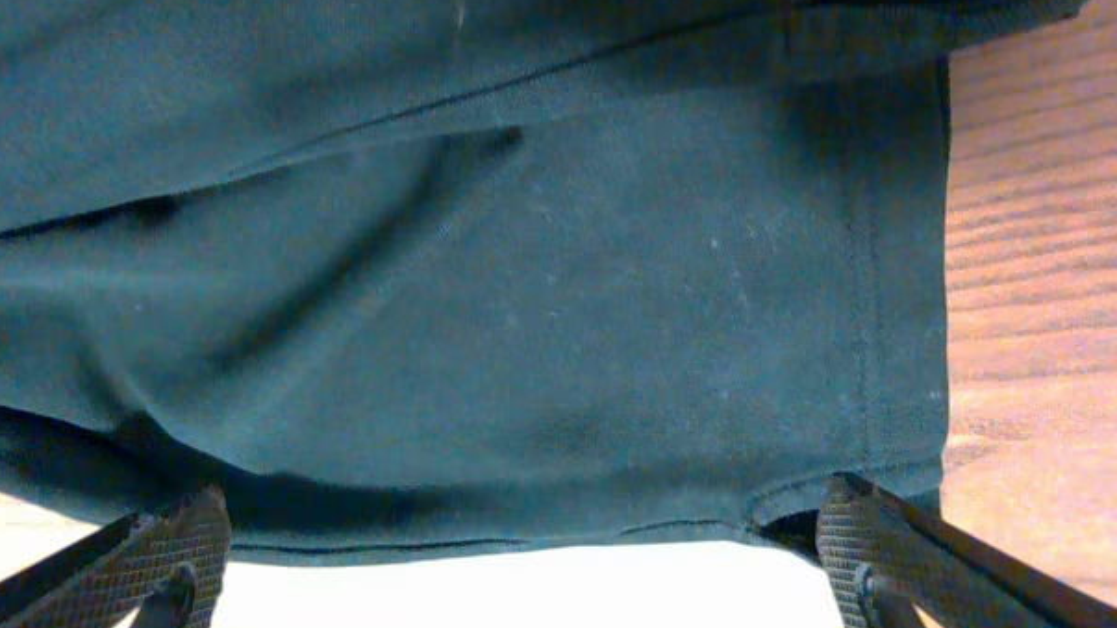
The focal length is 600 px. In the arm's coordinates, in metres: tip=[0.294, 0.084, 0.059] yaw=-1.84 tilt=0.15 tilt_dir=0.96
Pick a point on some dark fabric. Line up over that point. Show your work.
Dark fabric: pixel (443, 258)
Where the gripper would land: (558, 340)
Offset right in the image ≈ -0.030 m
Offset up in the image ≈ 0.022 m
Image right, in the arm's axes = (cos(yaw), sin(yaw)) = (cos(-1.84), sin(-1.84)) = (-0.266, -0.964)
Image up, in the arm's axes = (-sin(yaw), cos(yaw)) = (0.964, -0.266)
Move = offset right · image right + offset up · image up = -0.030 · (-0.266, -0.964) + 0.022 · (0.964, -0.266) = (0.029, 0.023) m
New position = tip + move = (0.294, 0.084) + (0.029, 0.023) = (0.323, 0.107) m
Distance to move = √(0.029² + 0.023²) = 0.037 m
Lined up to begin with (within 0.02 m)? 0.037 ≥ 0.02, so no
